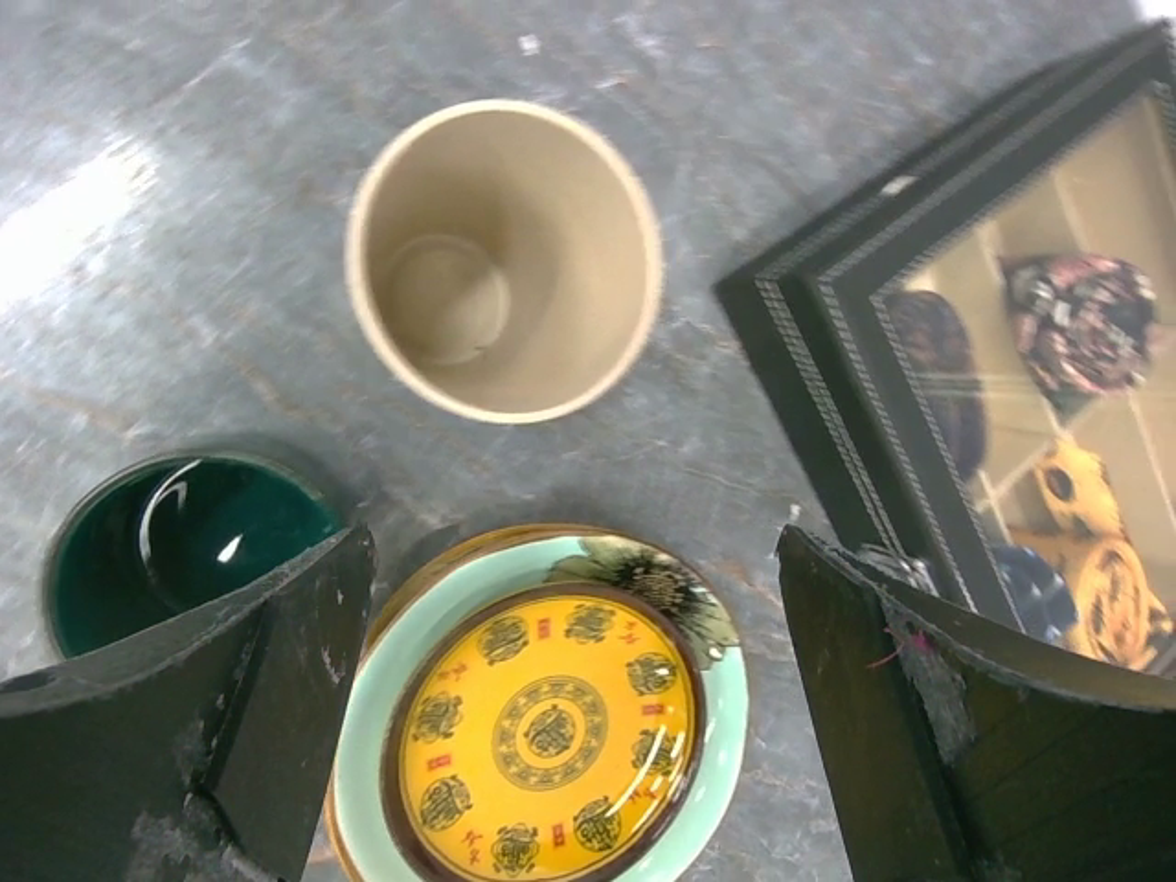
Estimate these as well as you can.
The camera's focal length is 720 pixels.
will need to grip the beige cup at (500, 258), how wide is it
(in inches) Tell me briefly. The width of the beige cup at (500, 258) is 3.5in.
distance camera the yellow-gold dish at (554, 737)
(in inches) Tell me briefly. From the viewpoint of this photo, the yellow-gold dish at (554, 737) is 13.0in away.
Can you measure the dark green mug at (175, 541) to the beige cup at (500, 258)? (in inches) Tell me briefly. Between the dark green mug at (175, 541) and the beige cup at (500, 258), the distance is 6.9in.
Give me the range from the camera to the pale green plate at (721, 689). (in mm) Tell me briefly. The estimated depth of the pale green plate at (721, 689) from the camera is 349mm.
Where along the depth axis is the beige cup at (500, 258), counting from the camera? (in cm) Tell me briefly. The range from the camera to the beige cup at (500, 258) is 31.3cm.
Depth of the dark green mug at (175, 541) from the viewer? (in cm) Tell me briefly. The camera sees the dark green mug at (175, 541) at a depth of 28.0cm.
